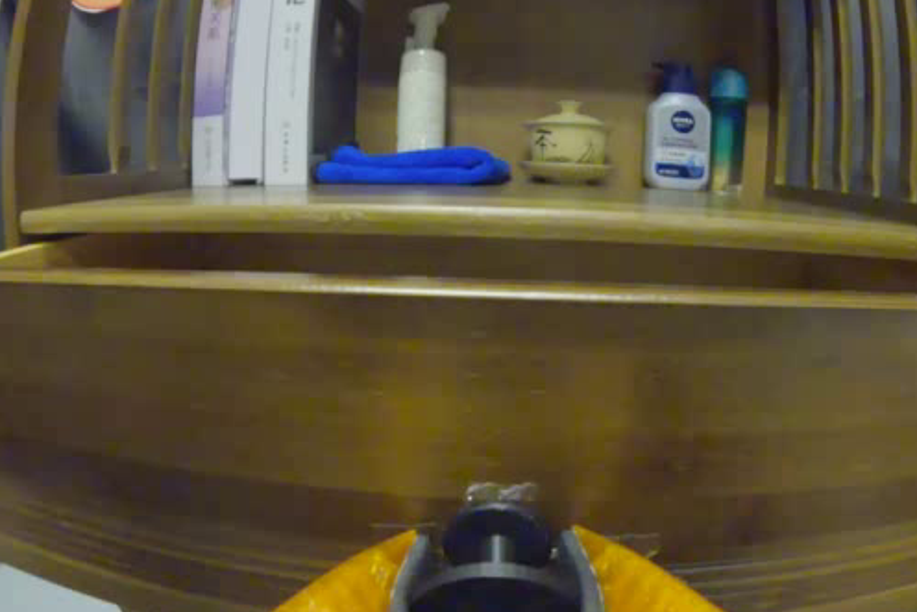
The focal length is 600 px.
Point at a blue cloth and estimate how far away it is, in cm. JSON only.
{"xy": [457, 167], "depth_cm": 43.6}
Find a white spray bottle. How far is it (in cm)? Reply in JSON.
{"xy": [424, 65], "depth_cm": 50.5}
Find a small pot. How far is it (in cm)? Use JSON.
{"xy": [564, 134], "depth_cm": 48.6}
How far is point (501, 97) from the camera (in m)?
0.55
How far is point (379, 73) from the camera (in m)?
0.55
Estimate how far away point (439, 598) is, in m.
0.10
